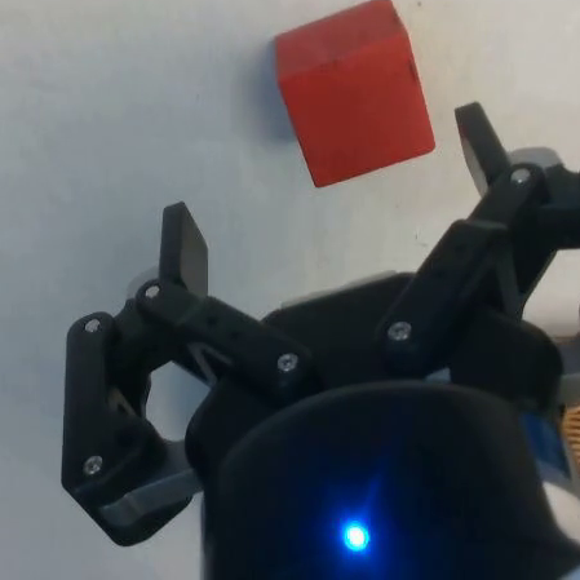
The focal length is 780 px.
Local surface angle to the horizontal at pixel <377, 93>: 2°
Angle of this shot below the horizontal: 55°
